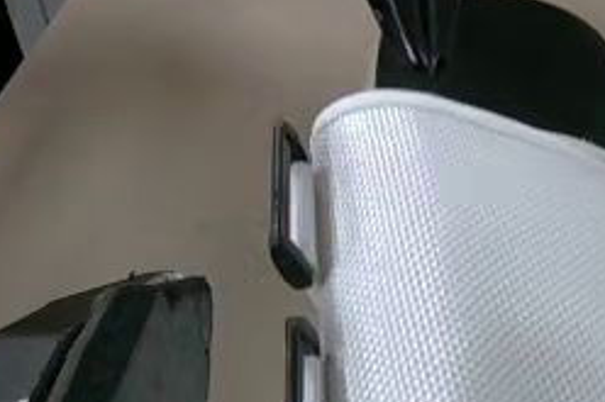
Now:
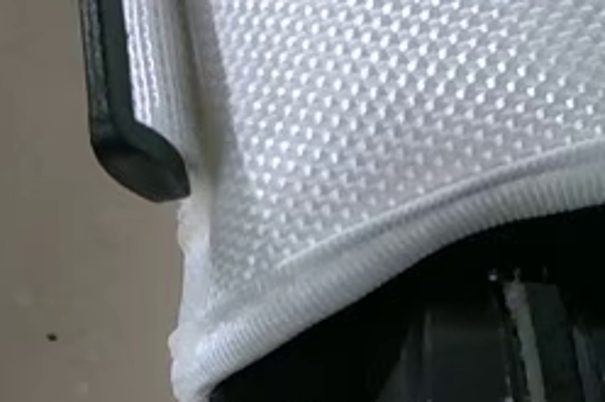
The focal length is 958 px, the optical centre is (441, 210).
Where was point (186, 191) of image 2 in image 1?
out of view
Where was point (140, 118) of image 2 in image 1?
out of view
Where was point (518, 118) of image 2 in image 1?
out of view
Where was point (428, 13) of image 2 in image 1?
out of view
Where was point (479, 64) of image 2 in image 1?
out of view
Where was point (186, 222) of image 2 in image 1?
out of view
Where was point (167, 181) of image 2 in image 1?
out of view
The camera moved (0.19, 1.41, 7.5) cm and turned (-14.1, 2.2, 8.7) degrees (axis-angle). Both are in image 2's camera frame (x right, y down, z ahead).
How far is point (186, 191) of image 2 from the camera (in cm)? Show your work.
In image 1: out of view, so can't triangulate
Depth ≈ 8.4 cm
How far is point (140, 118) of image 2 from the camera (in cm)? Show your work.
In image 1: out of view, so can't triangulate
Depth ≈ 7.9 cm
